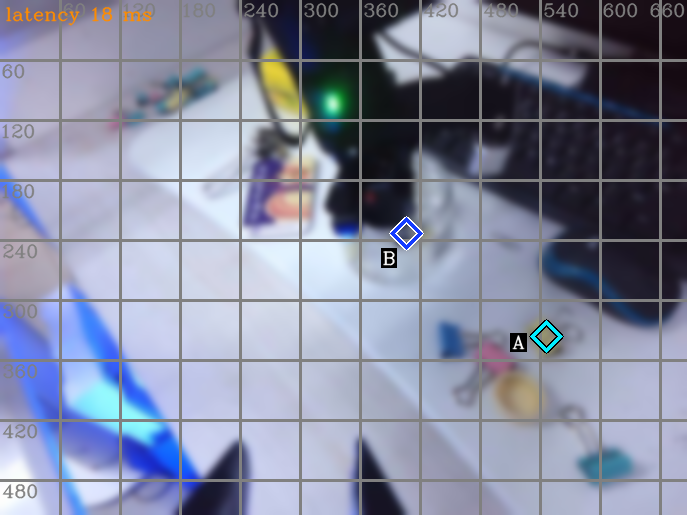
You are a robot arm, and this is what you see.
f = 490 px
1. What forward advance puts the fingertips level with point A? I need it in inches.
8.3
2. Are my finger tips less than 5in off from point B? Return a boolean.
false
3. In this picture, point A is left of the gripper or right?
right
